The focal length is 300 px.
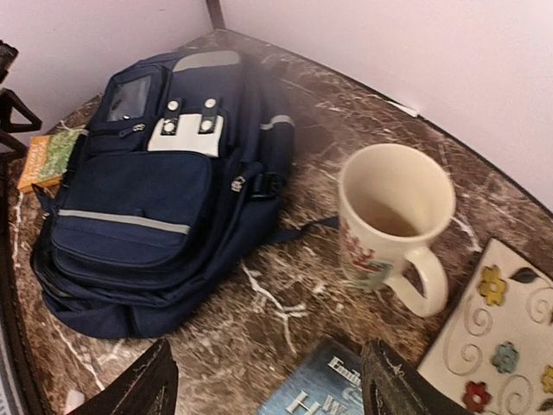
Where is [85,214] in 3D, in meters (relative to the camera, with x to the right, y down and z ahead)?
(-0.239, 0.009, 0.337)

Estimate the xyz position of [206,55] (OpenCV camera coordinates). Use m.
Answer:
(-0.094, -0.232, 0.404)

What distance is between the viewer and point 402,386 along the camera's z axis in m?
0.063

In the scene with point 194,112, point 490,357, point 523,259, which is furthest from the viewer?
point 194,112

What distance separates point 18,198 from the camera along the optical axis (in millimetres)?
478

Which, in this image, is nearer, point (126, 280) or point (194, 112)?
point (126, 280)

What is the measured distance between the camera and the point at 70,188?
37.9cm

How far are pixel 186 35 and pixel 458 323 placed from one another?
929 mm

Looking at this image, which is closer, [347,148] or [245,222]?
[245,222]

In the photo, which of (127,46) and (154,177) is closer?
(154,177)

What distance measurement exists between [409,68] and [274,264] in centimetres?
38.6

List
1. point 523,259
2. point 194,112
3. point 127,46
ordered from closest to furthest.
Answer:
point 523,259 < point 194,112 < point 127,46

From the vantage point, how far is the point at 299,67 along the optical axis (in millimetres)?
566

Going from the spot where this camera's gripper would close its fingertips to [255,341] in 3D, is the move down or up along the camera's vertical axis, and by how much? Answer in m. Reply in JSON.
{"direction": "down", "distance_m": 0.088}

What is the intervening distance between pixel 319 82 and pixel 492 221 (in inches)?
15.25

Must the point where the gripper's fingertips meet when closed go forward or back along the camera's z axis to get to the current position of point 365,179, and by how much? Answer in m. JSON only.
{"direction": "forward", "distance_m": 0.151}

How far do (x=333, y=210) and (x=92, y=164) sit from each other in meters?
0.351

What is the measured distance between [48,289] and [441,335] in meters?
0.446

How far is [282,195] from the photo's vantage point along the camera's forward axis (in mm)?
387

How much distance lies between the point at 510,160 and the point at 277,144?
37.2cm

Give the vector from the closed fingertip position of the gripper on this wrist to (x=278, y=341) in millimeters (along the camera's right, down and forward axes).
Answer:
(10, 87, 193)

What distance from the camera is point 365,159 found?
23.6 cm

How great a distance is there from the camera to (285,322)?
29.7cm

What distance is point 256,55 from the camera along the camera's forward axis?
61.7 centimetres

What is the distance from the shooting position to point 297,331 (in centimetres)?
29.0

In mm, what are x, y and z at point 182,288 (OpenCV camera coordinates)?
(-87, 82, 286)

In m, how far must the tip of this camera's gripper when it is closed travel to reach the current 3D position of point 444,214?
0.170
